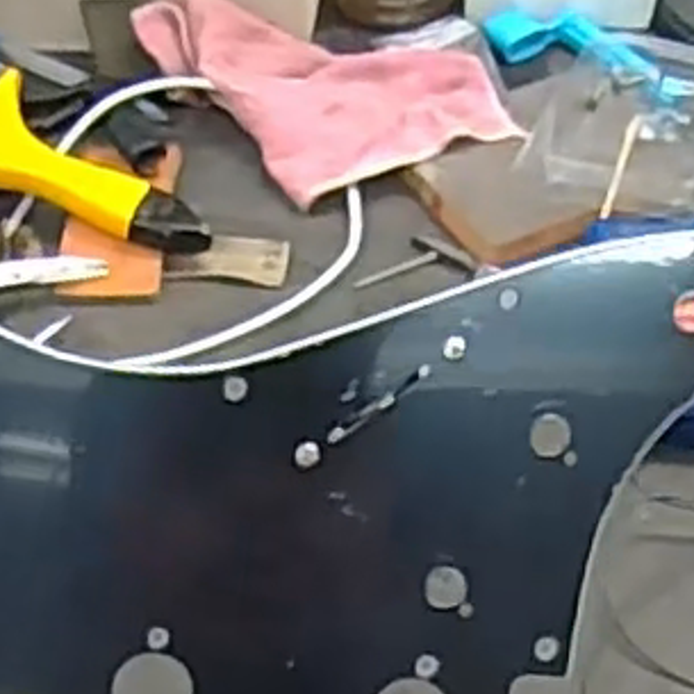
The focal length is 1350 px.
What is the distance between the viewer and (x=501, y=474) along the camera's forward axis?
0.314m

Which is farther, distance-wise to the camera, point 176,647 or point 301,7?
point 301,7

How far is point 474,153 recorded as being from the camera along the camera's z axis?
0.650 metres

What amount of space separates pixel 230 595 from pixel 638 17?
0.523 meters

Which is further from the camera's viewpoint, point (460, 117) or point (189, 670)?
point (460, 117)

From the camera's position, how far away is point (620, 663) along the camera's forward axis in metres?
0.463

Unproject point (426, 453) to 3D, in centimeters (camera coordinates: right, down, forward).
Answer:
(1.8, 2.5, 31.2)

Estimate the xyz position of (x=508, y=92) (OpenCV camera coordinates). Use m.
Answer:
(0.080, -0.125, 0.696)

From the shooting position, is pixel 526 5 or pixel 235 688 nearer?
pixel 235 688

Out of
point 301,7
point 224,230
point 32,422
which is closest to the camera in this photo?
point 32,422

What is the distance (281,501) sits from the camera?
1.011ft

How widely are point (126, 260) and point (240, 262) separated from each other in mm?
52

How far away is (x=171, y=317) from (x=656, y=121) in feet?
0.824

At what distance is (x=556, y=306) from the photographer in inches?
12.39

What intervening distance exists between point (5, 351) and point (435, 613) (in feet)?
0.381

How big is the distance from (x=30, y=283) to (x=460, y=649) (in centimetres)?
35.0

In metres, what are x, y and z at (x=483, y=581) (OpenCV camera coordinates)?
(0.032, 0.055, 0.313)

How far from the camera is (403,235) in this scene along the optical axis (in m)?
0.636

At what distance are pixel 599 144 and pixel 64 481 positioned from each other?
427 mm

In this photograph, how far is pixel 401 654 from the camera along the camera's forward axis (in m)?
0.312

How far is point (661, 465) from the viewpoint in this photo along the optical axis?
21.13 inches

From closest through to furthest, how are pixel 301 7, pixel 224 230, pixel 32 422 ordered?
pixel 32 422
pixel 224 230
pixel 301 7

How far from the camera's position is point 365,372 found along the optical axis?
31.0cm
